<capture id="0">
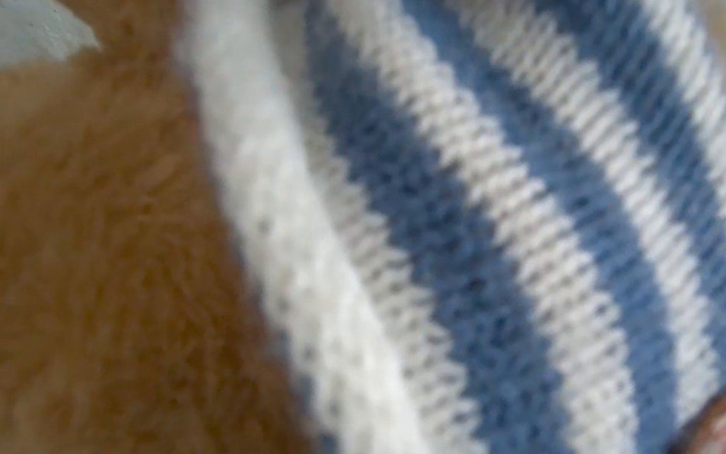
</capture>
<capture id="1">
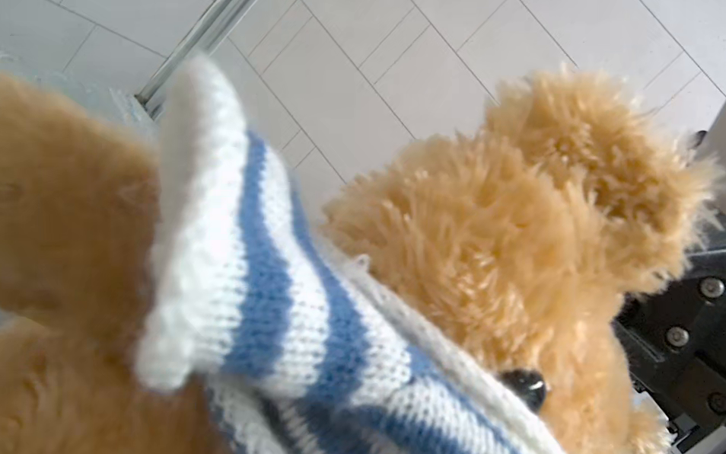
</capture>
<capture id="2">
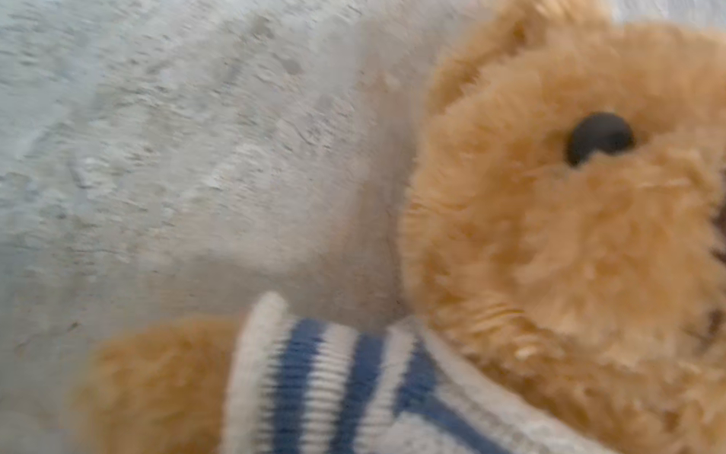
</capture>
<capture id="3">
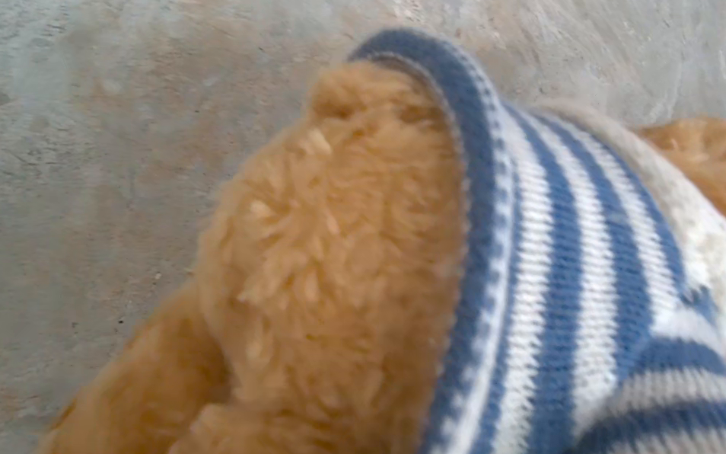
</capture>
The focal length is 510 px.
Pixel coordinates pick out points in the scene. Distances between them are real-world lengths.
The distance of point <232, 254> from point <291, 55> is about 15.8 cm.
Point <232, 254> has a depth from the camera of 9.6 cm.
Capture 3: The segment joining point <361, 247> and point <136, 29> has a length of 16.6 cm.
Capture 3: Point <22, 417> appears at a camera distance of 17.8 cm.
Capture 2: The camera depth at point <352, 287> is 15.8 cm.
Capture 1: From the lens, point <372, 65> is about 85.8 cm away.
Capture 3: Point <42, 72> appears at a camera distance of 19.9 cm.
